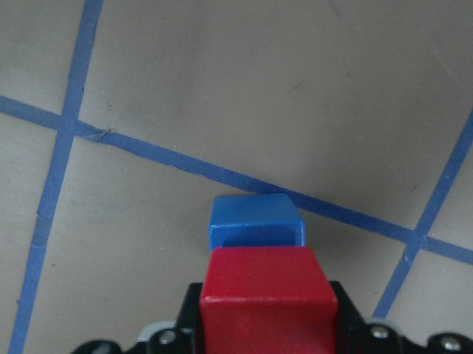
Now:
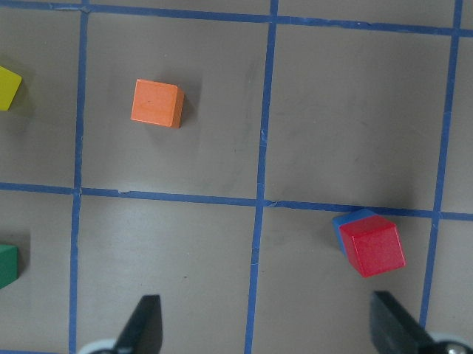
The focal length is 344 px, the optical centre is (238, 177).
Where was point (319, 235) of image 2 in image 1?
[183, 224]
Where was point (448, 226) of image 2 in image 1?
[431, 264]
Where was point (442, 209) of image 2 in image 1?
[431, 233]
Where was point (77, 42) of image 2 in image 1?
out of view
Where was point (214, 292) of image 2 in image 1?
out of view
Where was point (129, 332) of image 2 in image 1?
on the gripper
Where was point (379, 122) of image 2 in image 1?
[369, 17]
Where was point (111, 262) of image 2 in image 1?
out of view
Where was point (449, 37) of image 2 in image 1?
out of view
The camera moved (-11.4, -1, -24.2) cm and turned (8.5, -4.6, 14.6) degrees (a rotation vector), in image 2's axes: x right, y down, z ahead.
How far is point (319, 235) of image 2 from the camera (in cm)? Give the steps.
Match in image 1: (183, 224)
Lens distortion: small
Without the rotation = (183, 224) rotated by (-8.5, 4.6, -14.6) degrees = (230, 286)
Shift in x = 230 - 319 = -89 px
Pixels from centre = 230 - 238 = -8 px
Depth = (focal length * move right - pixels from centre * move ahead) / shift = (344 * (-11.4) - (-8) * (-24.2)) / (-89) = (-3921.6 - 193.6) / (-89) = -4115.2 / (-89) = 46.2 cm
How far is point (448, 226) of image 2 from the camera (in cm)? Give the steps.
Match in image 1: (431, 264)
Lens distortion: small
Without the rotation = (431, 264) rotated by (-8.5, 4.6, -14.6) degrees = (502, 265)
Shift in x = 502 - 448 = 54 px
Pixels from centre = 502 - 238 = 264 px
Depth = (focal length * move right - pixels from centre * move ahead) / shift = (344 * (-11.4) - 264 * (-24.2)) / 54 = (-3921.6 - (-6388.8)) / 54 = 2467.2 / 54 = 45.7 cm
